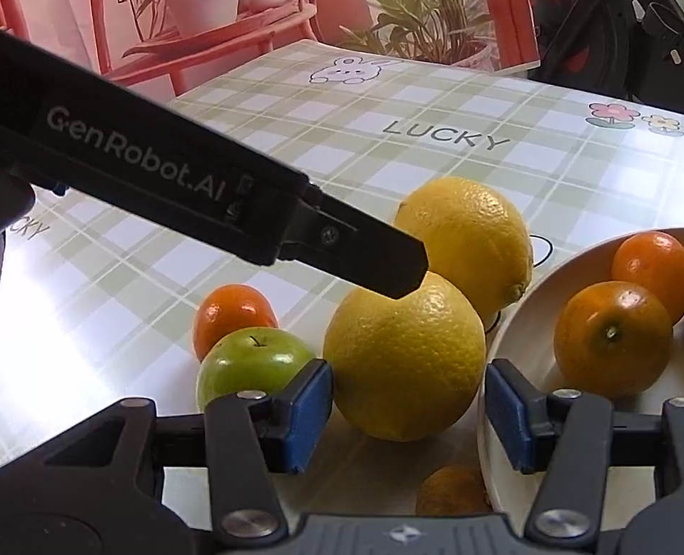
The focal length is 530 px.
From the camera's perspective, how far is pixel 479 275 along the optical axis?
0.195 meters

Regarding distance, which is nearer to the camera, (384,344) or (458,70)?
(384,344)

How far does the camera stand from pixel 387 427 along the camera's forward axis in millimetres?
160

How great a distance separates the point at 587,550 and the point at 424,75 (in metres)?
0.461

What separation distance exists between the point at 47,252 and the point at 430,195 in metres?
0.266

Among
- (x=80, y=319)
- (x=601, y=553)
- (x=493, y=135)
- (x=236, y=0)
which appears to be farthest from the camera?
(x=236, y=0)

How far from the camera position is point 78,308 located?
27.5 cm

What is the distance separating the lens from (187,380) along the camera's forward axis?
22.5 cm

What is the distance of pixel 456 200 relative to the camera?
0.669 feet

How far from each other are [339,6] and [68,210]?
77.8cm

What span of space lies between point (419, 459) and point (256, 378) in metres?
0.063

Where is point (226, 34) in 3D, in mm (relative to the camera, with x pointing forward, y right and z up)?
(858, -212, 420)

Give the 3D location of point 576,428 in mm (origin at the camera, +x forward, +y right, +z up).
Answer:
(79, 37, -25)

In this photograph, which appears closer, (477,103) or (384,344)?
(384,344)

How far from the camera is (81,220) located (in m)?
0.350

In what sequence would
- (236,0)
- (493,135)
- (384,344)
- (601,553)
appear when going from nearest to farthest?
(601,553), (384,344), (493,135), (236,0)

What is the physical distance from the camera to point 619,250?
19.6 centimetres

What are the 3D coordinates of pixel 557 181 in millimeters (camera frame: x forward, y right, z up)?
(295, 127, 56)

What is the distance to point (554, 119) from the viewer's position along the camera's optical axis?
1.177 ft

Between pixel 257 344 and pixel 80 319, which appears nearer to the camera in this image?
pixel 257 344

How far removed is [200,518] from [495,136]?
11.71 inches

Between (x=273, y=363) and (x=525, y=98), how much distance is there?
1.077 ft

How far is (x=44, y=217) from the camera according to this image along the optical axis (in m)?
0.367
